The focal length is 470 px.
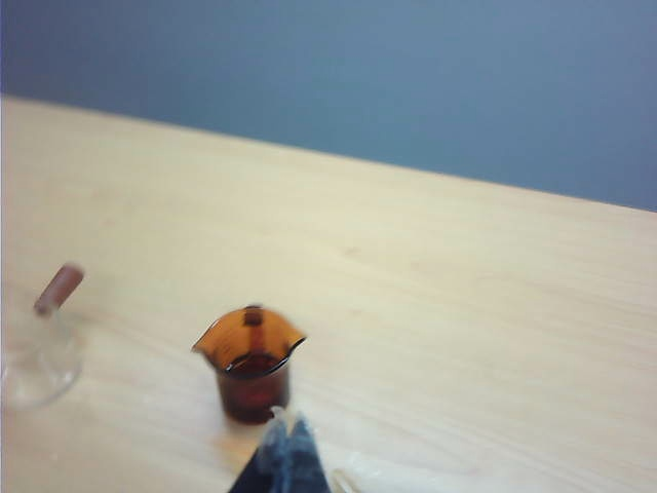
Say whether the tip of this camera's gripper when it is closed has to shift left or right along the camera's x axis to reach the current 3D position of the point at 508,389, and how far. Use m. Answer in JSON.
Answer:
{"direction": "right", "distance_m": 0.141}

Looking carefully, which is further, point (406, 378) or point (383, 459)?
point (406, 378)

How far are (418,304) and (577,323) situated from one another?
0.139 m

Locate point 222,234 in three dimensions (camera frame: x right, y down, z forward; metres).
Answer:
(-0.118, -0.011, 0.491)

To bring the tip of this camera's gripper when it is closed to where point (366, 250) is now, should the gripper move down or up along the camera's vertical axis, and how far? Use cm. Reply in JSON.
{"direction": "up", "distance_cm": 3.2}

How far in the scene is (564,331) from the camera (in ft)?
1.325

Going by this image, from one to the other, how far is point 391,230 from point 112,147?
1.308ft

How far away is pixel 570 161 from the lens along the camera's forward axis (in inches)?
21.56

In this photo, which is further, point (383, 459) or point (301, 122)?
point (301, 122)

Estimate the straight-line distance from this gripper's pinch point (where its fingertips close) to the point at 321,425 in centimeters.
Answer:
24.6

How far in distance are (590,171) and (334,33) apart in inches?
13.31

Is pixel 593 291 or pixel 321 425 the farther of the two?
pixel 593 291

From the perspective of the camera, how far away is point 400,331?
0.396 meters

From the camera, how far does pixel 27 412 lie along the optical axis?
0.324 metres

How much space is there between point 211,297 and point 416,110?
33.0 cm

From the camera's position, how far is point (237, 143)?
2.156 ft

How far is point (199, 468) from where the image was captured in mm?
299

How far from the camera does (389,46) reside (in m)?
0.528

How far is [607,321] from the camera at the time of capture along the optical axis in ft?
1.360

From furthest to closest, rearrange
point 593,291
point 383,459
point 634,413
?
point 593,291
point 634,413
point 383,459

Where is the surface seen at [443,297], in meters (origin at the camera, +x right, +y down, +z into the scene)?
(0.101, 0.048, 0.431)

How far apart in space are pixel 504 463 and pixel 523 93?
386mm

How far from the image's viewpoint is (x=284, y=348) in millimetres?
321

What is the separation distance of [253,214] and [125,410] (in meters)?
0.253

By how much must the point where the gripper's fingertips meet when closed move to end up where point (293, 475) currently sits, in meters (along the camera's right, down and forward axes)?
(0.001, 0.005, -0.010)

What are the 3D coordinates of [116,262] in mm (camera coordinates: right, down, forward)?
(-210, 17, 451)

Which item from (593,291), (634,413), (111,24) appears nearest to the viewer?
(634,413)
